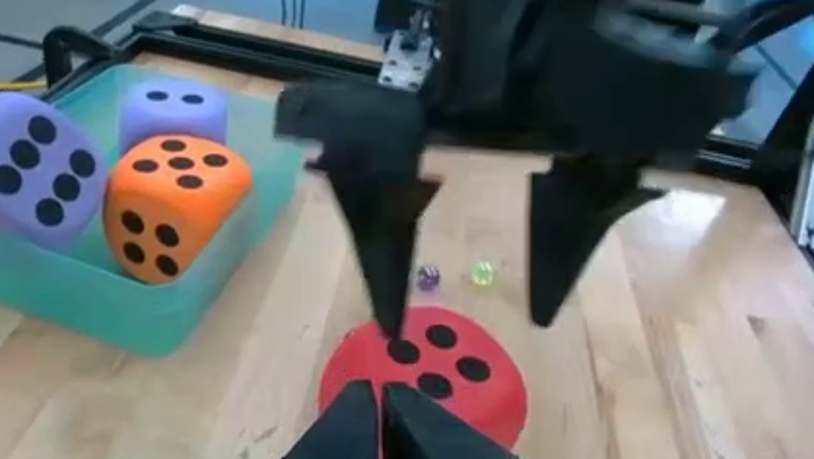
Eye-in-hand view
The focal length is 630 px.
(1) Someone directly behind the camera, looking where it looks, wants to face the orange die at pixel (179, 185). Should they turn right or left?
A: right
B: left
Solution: B
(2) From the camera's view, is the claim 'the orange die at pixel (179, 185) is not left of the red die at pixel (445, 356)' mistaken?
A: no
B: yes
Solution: B
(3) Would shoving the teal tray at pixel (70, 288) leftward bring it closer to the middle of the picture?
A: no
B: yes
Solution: A
